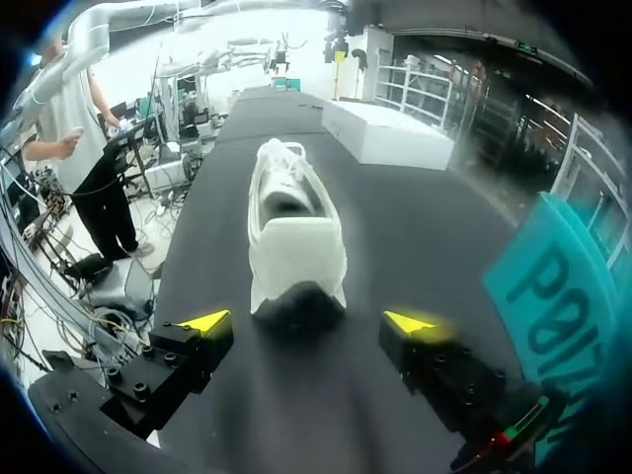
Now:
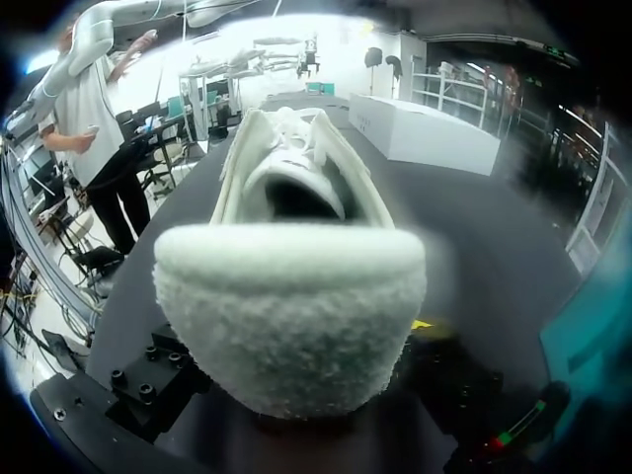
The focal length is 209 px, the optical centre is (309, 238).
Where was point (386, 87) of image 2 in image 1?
[351, 79]
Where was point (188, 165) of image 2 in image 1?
[161, 166]
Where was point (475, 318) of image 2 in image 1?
[429, 271]
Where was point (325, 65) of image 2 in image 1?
[293, 62]
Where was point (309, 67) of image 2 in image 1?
[278, 65]
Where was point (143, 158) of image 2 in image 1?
[116, 161]
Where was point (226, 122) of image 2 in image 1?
[194, 121]
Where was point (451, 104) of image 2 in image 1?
[416, 94]
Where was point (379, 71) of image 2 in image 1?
[345, 64]
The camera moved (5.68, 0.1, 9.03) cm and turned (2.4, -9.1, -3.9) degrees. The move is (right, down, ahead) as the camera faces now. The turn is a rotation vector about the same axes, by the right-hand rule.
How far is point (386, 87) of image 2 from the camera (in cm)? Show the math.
Match in image 1: (351, 79)
Lens distortion: too large to triangulate
Depth by eye ≈ 341.4 cm
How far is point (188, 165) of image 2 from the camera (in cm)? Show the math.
Match in image 1: (161, 166)
Lens distortion: too large to triangulate
Depth by eye ≈ 162.7 cm
